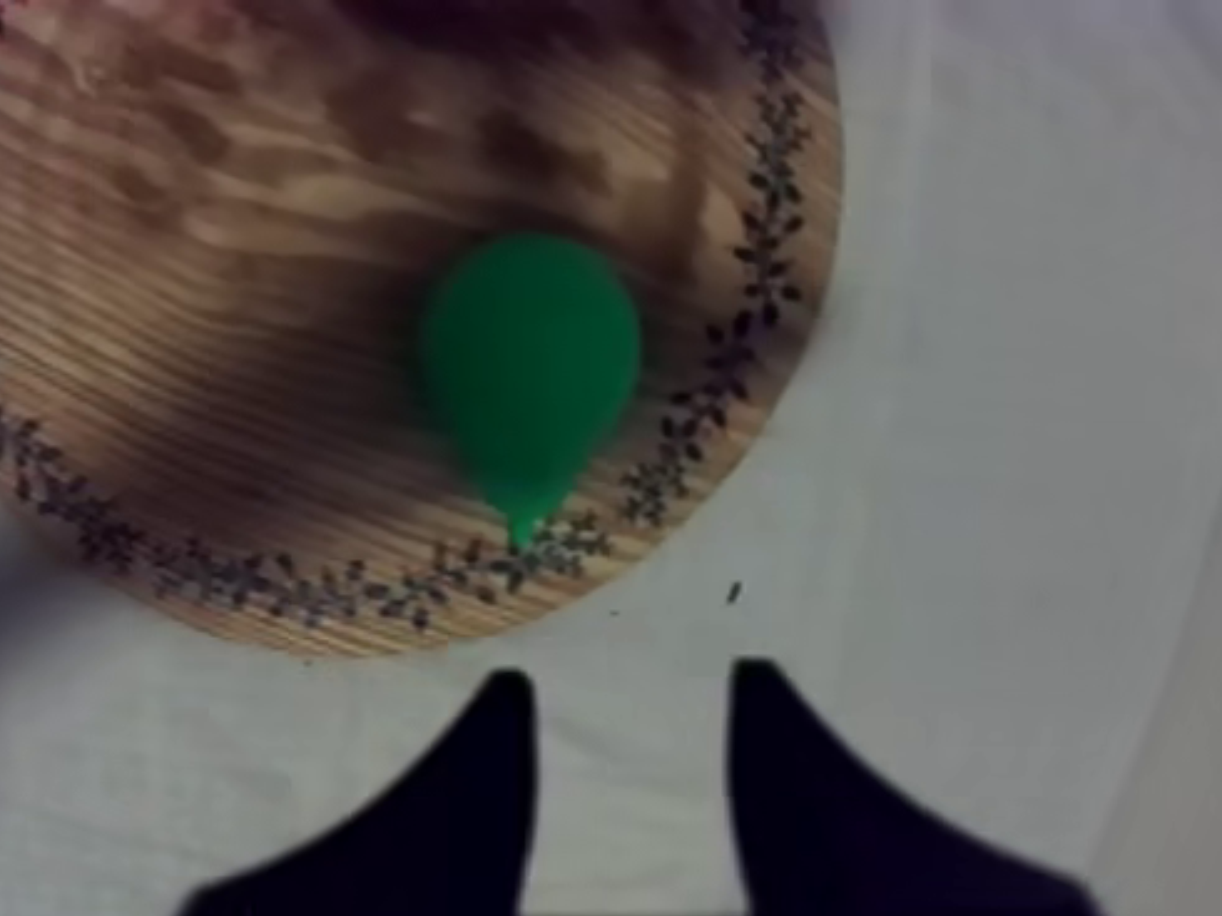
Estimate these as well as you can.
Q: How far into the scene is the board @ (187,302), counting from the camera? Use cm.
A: 25.7 cm
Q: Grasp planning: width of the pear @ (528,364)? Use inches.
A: 2.4 in
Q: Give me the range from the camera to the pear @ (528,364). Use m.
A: 0.244 m
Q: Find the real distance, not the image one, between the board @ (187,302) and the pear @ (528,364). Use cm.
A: 11.0 cm
